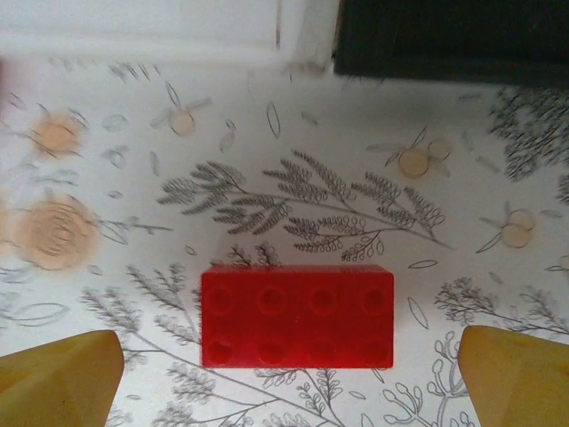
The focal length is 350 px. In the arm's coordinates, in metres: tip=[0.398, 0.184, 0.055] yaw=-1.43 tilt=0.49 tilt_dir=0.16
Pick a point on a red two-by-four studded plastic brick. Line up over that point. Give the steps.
Red two-by-four studded plastic brick: at (297, 316)
Spot straight below the gripper: (291, 328)
Error right in the picture ≈ 0.003 m
Error up in the picture ≈ 0.004 m
Picture right, in the arm's axes = (cos(yaw), sin(yaw)) = (cos(-1.43), sin(-1.43)) = (0.140, -0.990)
Picture up, in the arm's axes = (-sin(yaw), cos(yaw)) = (0.990, 0.140)
Move = error right · picture right + error up · picture up = 0.003 · (0.140, -0.990) + 0.004 · (0.990, 0.140) = (0.004, -0.002) m
Target = tip + move = (0.398, 0.184) + (0.004, -0.002) = (0.402, 0.182) m
Length of the move = √(0.004² + (-0.002)²) = 0.004 m
Lined up before the move (within 0.02 m)? 0.004 < 0.02, so yes
